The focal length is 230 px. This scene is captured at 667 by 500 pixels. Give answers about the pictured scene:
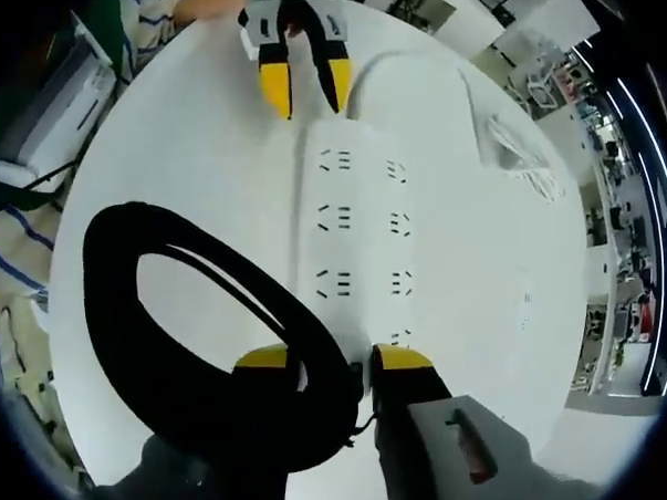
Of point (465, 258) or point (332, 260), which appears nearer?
point (332, 260)

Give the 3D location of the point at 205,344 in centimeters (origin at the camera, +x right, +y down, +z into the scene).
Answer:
(-10.1, 7.5, 15.5)

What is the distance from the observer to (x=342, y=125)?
189 millimetres

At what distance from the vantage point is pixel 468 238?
0.235 m

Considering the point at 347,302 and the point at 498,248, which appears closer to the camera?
the point at 347,302

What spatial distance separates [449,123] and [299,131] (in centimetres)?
20.9

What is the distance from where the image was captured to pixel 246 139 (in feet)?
0.594

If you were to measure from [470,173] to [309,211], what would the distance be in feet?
0.722

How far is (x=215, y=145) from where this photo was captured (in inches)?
6.80

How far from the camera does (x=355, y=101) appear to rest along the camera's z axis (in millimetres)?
217

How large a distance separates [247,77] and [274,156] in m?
0.109

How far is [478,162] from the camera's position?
26.2 cm

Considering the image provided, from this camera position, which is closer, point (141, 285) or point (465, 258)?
point (141, 285)

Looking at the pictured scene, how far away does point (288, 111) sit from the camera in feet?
0.520

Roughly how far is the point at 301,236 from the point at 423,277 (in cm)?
11.9

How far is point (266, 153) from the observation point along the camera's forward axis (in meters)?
0.185

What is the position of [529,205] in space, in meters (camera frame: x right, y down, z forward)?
(0.339, -0.076, 0.297)
